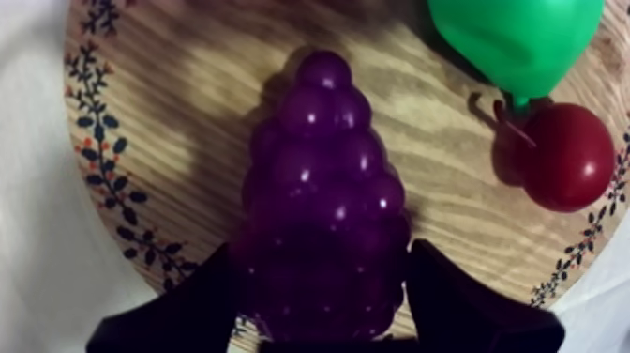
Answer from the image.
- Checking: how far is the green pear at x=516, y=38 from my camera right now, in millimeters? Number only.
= 92
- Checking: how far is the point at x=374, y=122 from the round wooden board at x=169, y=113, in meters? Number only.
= 0.086
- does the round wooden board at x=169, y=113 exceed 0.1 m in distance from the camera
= Yes.
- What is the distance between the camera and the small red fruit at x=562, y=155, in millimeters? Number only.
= 123
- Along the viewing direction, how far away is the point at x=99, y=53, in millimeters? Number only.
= 122
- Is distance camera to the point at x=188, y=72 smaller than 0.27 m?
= Yes.
